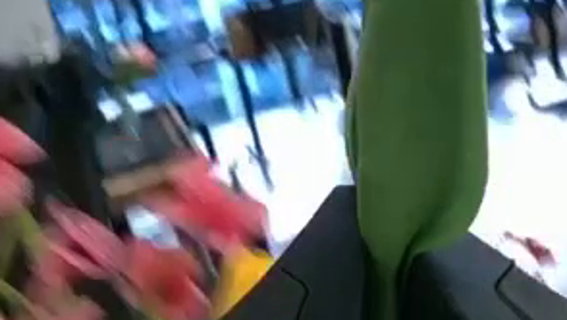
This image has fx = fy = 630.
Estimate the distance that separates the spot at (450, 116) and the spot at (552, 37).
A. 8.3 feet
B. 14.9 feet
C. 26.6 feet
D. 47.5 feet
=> B.
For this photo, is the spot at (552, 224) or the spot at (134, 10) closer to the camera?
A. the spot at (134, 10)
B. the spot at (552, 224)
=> B.
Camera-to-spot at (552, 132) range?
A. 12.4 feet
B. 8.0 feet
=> A.
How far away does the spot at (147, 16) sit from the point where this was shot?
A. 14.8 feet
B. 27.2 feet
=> A.
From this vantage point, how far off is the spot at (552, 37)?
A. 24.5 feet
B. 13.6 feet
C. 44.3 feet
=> B.
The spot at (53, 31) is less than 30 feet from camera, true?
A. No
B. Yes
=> B.
